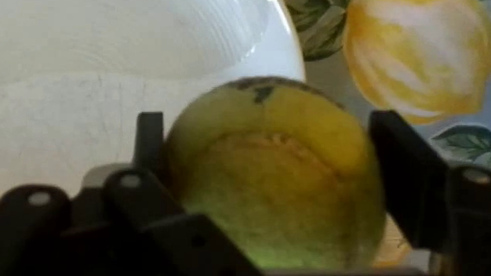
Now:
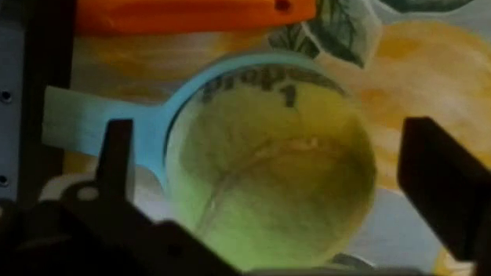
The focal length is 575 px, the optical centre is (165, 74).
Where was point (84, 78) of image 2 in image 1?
out of view
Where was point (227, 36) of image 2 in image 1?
out of view
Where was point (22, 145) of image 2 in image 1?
out of view
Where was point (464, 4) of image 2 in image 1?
out of view
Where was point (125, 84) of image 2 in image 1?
out of view
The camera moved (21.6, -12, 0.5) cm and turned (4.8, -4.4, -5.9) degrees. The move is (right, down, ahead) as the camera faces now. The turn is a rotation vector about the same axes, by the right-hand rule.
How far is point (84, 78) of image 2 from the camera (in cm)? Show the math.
In image 1: out of view, so can't triangulate
Depth by eye ≈ 22.3 cm
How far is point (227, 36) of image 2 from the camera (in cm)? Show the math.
In image 1: out of view, so can't triangulate
Depth by eye ≈ 21.3 cm
